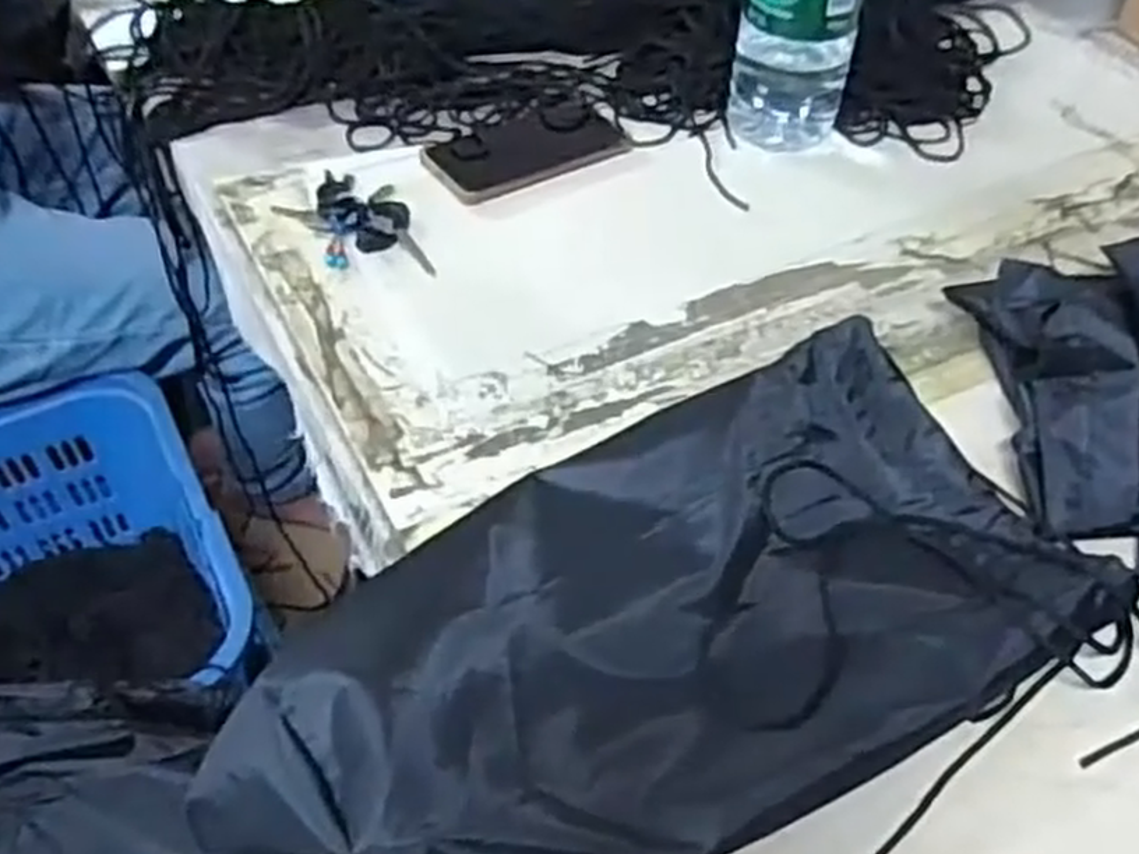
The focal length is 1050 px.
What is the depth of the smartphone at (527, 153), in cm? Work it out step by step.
Edge pixels: (438, 180), (611, 124)
Physical size across the view ≈ 14.6 cm
Apparent size = √((611 - 438)² + (180 - 124)²) = 182 px
Depth = focal length × physical size / apparent size = 1050 × 14.6 / 182 = 84.2 cm
